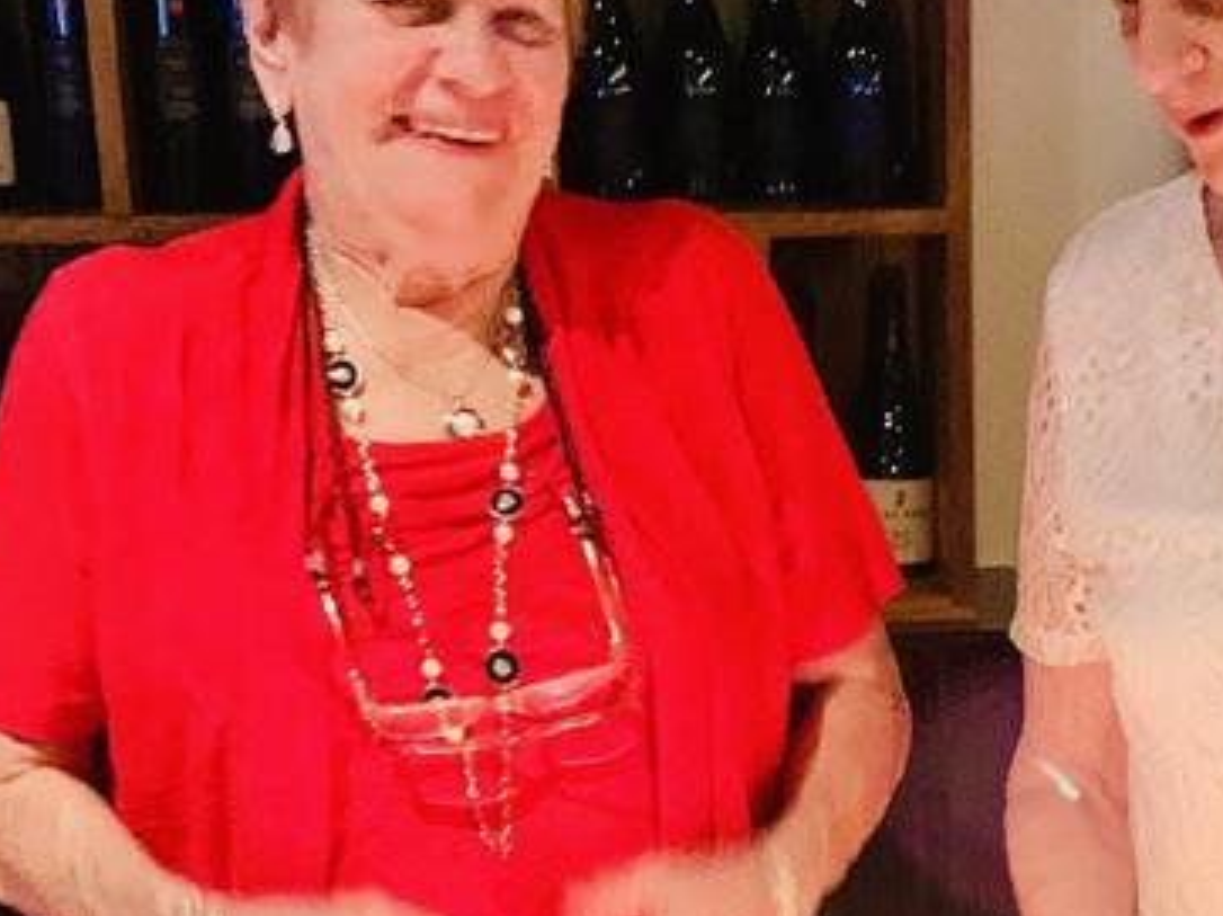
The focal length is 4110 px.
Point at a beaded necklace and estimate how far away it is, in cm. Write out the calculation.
Position in the image: (437, 697)
Edges: (309, 231), (505, 853)
Span in pixels = sqrt((505 - 309)^2 + (853 - 231)^2) = 652 px
True span: about 32.4 cm
Distance = focal length * true span / span in pixels = 4110 * 32.4 / 652 = 204.2 cm
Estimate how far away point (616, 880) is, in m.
2.080
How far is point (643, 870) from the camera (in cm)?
208.1
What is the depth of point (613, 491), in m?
2.064
